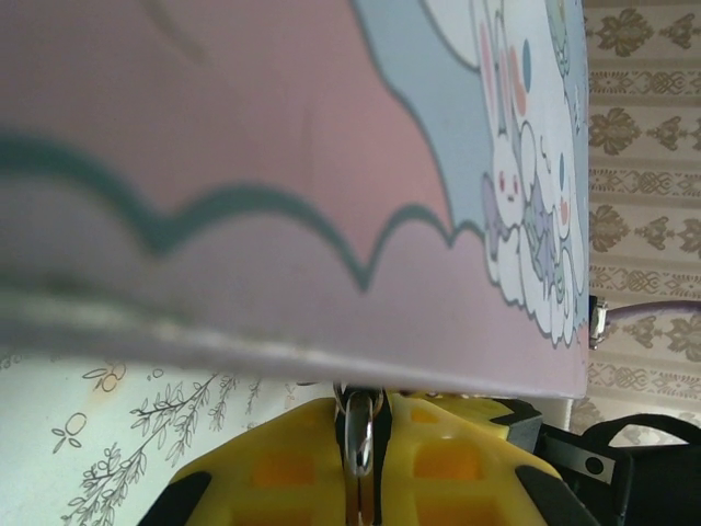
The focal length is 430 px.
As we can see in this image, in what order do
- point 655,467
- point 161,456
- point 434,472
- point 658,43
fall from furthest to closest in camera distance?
point 658,43
point 655,467
point 161,456
point 434,472

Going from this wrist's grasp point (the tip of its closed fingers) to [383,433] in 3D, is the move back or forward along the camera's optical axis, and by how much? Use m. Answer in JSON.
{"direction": "back", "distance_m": 0.019}

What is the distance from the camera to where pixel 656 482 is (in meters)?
0.192

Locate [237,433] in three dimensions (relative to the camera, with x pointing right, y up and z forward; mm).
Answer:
(-54, -78, 196)

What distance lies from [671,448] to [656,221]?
50.6 cm

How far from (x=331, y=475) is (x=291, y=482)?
1.0 cm

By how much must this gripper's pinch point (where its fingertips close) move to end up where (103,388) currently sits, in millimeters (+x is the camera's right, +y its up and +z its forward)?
(-70, 0, 22)

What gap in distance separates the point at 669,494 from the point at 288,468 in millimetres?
203

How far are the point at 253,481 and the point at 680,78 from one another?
2.518 ft

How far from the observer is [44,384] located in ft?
0.322

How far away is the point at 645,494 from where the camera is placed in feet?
0.624

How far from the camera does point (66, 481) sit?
0.352ft

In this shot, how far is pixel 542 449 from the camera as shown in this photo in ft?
0.558

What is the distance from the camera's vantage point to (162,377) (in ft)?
0.460

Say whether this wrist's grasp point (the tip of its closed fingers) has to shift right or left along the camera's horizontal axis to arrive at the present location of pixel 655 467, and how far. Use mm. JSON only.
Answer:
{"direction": "right", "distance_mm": 139}

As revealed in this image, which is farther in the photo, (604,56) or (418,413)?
(604,56)

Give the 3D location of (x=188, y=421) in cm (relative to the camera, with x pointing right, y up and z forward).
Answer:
(-6.1, -5.8, 15.7)

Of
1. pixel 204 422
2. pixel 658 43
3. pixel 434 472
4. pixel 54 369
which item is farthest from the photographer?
pixel 658 43

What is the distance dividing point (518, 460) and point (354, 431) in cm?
2.6

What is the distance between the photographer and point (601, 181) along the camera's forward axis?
2.022ft

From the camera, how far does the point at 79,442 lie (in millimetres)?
110

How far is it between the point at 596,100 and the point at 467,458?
69.7 cm

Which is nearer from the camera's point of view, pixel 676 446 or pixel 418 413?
pixel 418 413

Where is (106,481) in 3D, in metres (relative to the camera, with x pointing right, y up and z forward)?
(-0.071, -0.062, 0.121)

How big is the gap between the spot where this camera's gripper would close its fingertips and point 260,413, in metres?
0.143

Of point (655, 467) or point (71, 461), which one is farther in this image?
point (655, 467)

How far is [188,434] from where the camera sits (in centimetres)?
15.8
